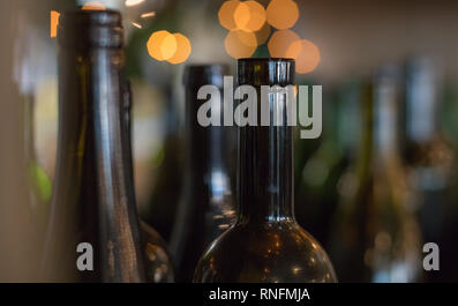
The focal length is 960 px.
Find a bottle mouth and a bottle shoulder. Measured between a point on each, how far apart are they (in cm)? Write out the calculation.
Bottle mouth: pixel (91, 29), depth ≈ 45.2 cm
Bottle shoulder: pixel (265, 255), depth ≈ 46.7 cm
Difference in the image plane ≈ 13.6 cm
Depth difference = 46.7 - 45.2 = 1.5 cm
Total distance = √(difference in the image plane² + depth difference²) = √(13.6² + 1.5²) = 13.7 cm
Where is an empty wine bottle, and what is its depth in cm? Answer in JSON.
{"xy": [91, 161], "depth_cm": 45.8}
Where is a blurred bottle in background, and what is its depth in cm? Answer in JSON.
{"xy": [202, 173], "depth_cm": 56.5}
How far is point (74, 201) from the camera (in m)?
0.465
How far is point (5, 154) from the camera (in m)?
0.576
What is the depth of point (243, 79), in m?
0.456
